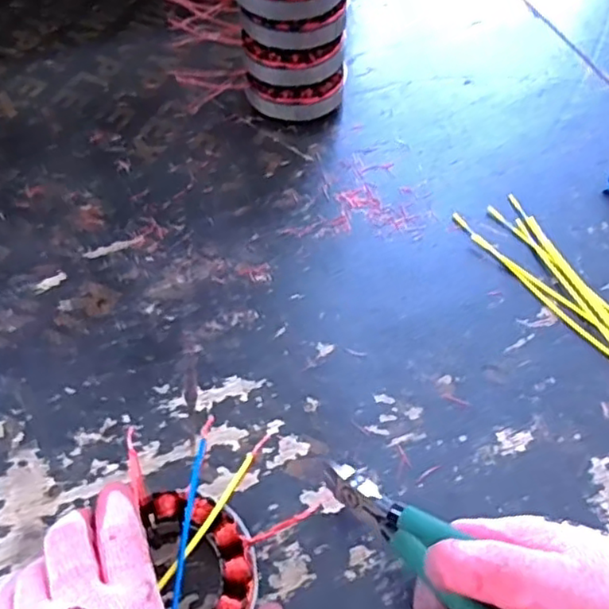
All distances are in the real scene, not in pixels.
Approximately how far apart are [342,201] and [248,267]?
0.315 ft

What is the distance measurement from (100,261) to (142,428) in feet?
0.450

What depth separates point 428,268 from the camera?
1.511ft

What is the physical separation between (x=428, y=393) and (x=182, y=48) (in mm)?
408

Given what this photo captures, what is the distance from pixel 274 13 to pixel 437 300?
24.1cm

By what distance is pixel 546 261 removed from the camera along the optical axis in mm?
462

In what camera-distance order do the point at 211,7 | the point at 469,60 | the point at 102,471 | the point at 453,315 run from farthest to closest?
the point at 469,60 → the point at 211,7 → the point at 453,315 → the point at 102,471

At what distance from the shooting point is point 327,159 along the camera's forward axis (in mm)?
519

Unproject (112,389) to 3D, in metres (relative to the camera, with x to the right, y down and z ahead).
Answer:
(-0.121, 0.053, 0.402)

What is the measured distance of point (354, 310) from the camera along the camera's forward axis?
44.2 cm

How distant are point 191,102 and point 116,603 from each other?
0.420 m

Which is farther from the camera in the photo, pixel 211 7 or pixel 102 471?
pixel 211 7

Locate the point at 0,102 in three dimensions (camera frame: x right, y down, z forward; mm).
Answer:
(-268, -179, 547)

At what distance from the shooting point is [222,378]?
0.410 m

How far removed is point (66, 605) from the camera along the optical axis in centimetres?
26.3

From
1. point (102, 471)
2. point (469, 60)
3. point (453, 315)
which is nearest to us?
point (102, 471)

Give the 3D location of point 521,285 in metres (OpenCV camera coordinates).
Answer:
(0.156, -0.014, 0.454)

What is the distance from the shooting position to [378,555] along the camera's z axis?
13.87 inches

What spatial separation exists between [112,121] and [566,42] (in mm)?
435

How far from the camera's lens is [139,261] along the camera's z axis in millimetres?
458

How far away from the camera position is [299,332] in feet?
1.410

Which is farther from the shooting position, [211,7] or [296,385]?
[211,7]

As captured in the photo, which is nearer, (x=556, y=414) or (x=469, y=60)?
(x=556, y=414)
